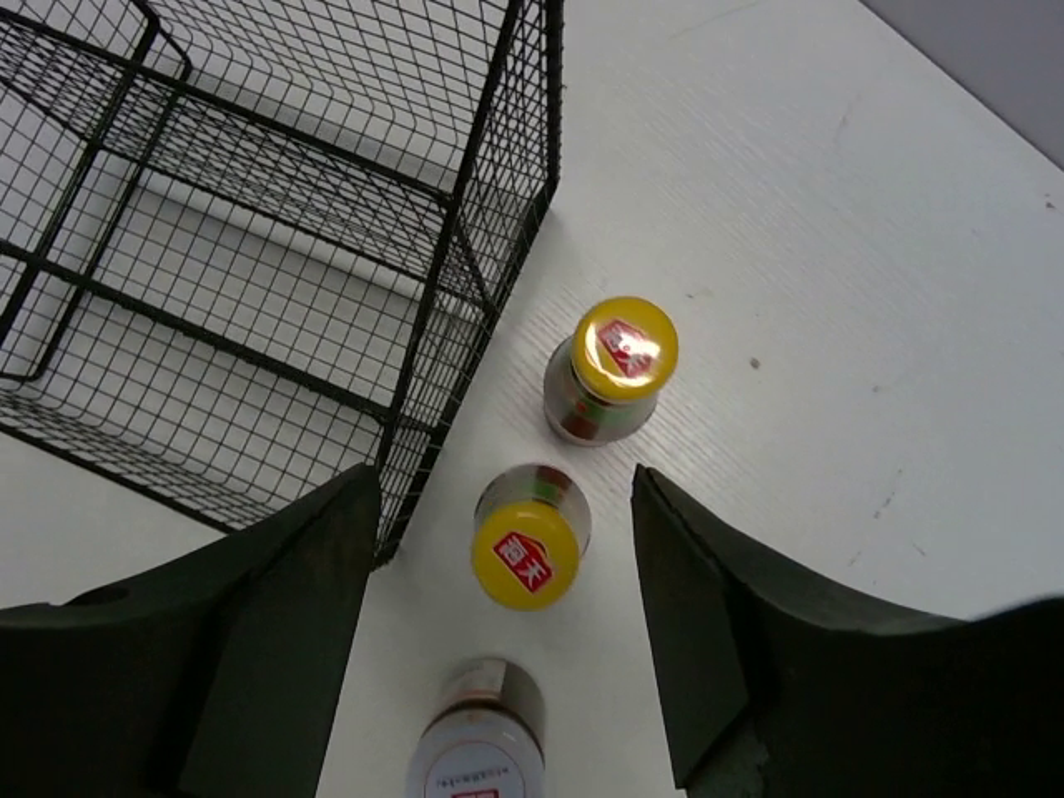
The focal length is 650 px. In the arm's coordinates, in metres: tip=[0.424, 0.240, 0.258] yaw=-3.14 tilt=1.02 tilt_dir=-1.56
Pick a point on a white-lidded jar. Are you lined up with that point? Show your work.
White-lidded jar: pixel (482, 747)
Going straight down, the gripper lands at: (517, 486)
Error right in the picture ≈ -0.017 m
Error up in the picture ≈ -0.113 m
Picture right, in the arm's axes = (cos(yaw), sin(yaw)) = (cos(-3.14), sin(-3.14)) = (-1.000, -0.002)
Picture up, in the arm's axes = (-sin(yaw), cos(yaw)) = (0.002, -1.000)
Move = error right × picture right + error up × picture up = -0.017 × (-1.000, -0.002) + (-0.113) × (0.002, -1.000) = (0.017, 0.113) m
Goal = tip + move = (0.424, 0.240) + (0.017, 0.113) = (0.441, 0.353) m
Length of the move = √(0.017² + 0.113²) = 0.114 m
Lined up (within 0.02 m)? 0.114 ≥ 0.02, so no
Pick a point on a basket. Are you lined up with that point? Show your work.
Basket: pixel (275, 203)
Going straight down, the gripper lands at: (517, 486)
Error right in the picture ≈ -0.156 m
Error up in the picture ≈ 0.171 m
Picture right, in the arm's axes = (cos(yaw), sin(yaw)) = (cos(-3.14), sin(-3.14)) = (-1.000, -0.002)
Picture up, in the arm's axes = (-sin(yaw), cos(yaw)) = (0.002, -1.000)
Move = error right × picture right + error up × picture up = -0.156 × (-1.000, -0.002) + 0.171 × (0.002, -1.000) = (0.156, -0.171) m
Goal = tip + move = (0.424, 0.240) + (0.156, -0.171) = (0.580, 0.069) m
Length of the move = √(0.156² + (-0.171)²) = 0.231 m
Lined up (within 0.02 m)? 0.231 ≥ 0.02, so no
